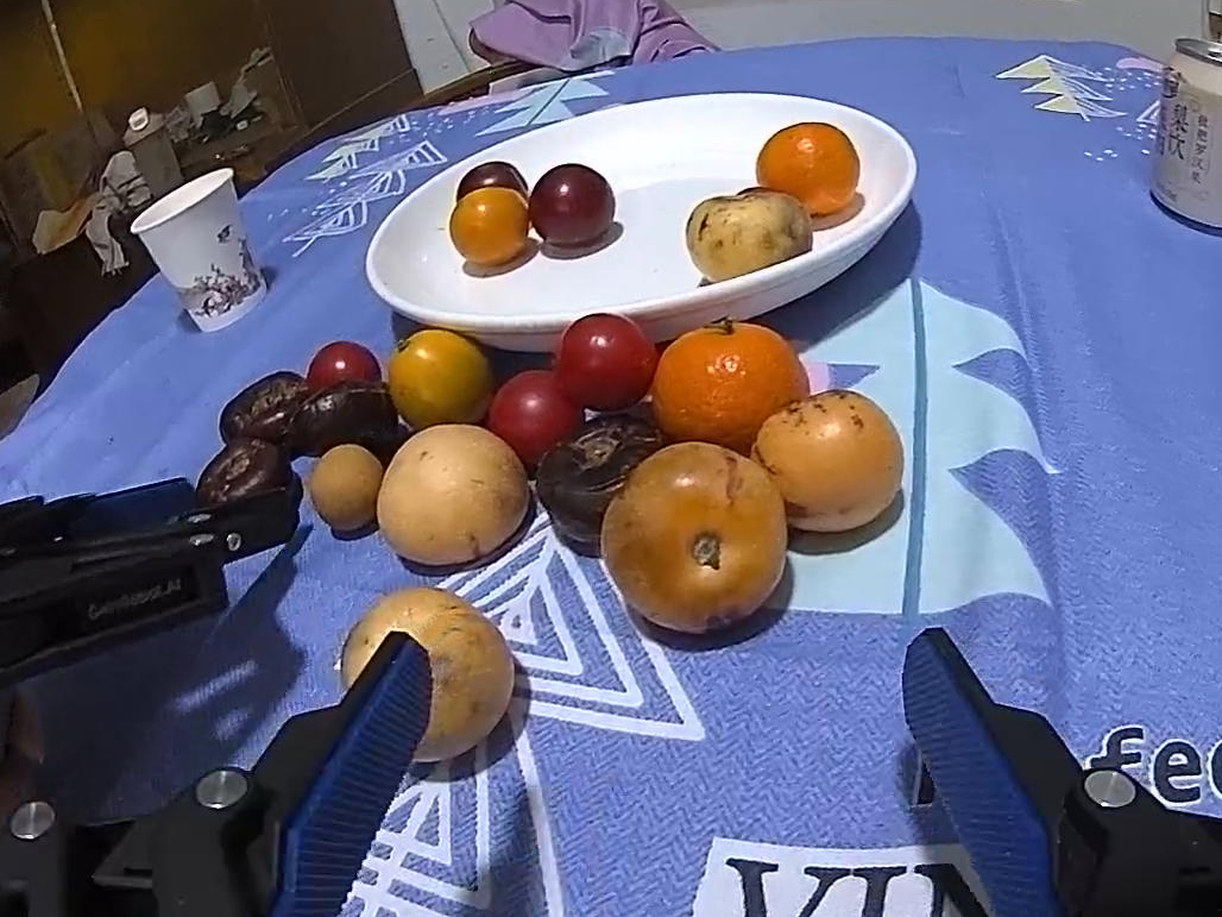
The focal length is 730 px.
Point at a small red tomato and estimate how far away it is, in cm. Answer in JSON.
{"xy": [603, 363], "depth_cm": 21.3}
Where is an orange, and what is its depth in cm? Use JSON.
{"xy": [807, 164], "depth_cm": 28.8}
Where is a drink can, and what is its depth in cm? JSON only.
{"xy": [1216, 94], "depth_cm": 23.8}
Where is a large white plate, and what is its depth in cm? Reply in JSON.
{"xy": [662, 154], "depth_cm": 40.2}
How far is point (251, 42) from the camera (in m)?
1.234
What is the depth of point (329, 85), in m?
1.142
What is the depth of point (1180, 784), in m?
0.116
